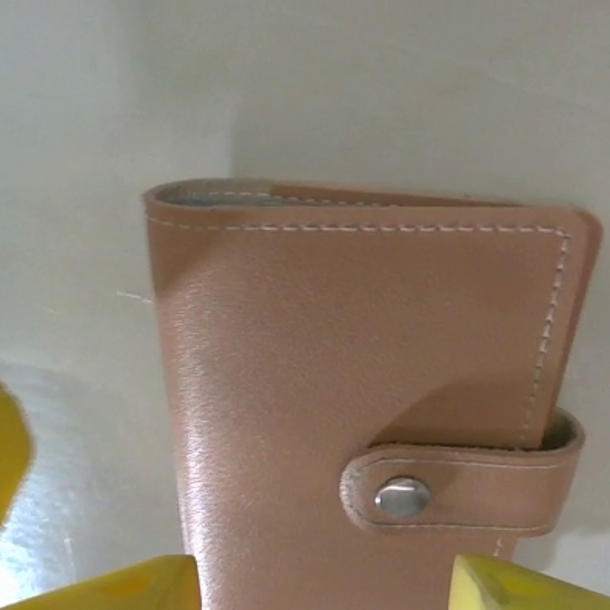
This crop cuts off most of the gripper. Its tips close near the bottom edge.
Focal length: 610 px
Lining up the fingers on the card holder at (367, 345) means moving them 0 inches right and 1 inch up.
Along the tool axis, the card holder sits beyond the tool tip by 1 inch.
